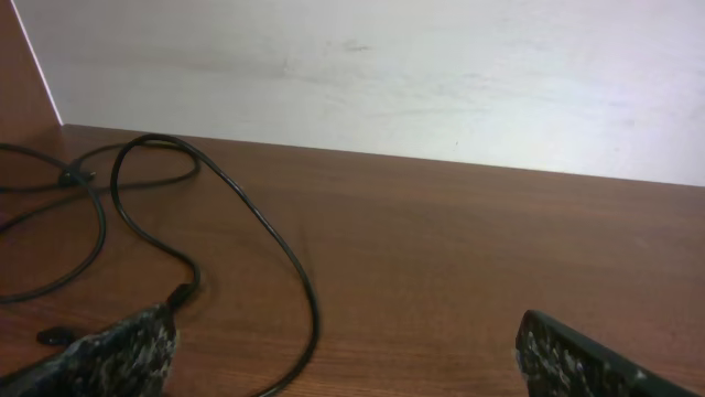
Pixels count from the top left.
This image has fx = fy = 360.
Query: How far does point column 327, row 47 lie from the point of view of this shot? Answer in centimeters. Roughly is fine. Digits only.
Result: 55
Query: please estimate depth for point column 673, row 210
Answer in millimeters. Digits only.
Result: 536
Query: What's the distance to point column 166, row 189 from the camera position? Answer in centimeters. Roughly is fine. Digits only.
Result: 47
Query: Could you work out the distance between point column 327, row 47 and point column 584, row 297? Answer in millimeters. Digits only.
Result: 467
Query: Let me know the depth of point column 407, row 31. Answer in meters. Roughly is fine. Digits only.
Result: 0.53
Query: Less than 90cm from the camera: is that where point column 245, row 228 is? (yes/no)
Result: Yes.
